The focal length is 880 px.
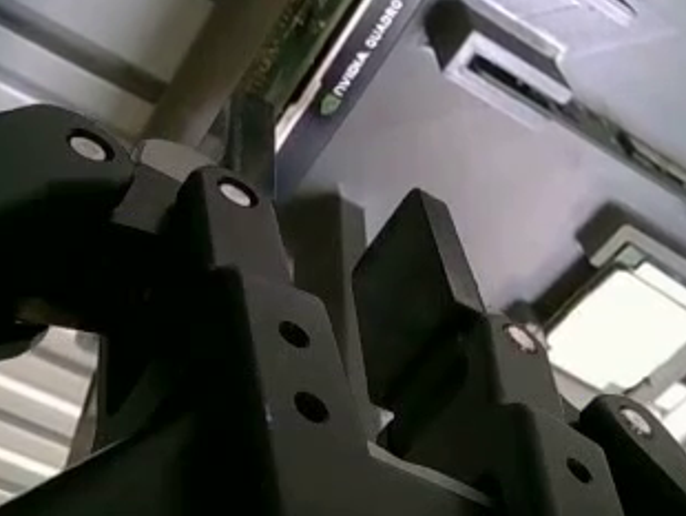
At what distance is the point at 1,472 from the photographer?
1.200 feet

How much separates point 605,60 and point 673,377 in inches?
5.35

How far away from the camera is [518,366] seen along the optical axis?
0.114m

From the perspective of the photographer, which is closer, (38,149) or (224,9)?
(38,149)

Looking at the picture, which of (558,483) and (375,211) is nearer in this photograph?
(558,483)

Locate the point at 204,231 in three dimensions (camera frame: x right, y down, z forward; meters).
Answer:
(-0.016, -0.003, 0.100)

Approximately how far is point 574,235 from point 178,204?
8.34 inches

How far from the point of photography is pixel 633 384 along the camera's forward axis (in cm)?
31.7

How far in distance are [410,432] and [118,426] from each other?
1.64 inches

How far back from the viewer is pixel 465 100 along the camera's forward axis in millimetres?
268

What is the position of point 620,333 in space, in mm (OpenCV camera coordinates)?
(94, 25, 303)

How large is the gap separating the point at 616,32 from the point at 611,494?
0.193m

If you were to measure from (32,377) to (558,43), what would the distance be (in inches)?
8.97

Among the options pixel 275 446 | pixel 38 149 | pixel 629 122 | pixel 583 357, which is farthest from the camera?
pixel 583 357

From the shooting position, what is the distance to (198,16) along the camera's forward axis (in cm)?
25.5

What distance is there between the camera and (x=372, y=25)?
178 millimetres

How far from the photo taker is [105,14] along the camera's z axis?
253mm

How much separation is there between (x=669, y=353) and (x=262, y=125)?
0.714 ft

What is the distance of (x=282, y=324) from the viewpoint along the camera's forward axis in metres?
0.088

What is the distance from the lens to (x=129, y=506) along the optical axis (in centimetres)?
7.0

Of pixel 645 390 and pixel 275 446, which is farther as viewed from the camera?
pixel 645 390

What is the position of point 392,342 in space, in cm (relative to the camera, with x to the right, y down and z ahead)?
(0.7, 1.2, 13.2)

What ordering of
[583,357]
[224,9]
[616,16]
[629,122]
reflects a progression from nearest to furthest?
[616,16]
[224,9]
[629,122]
[583,357]
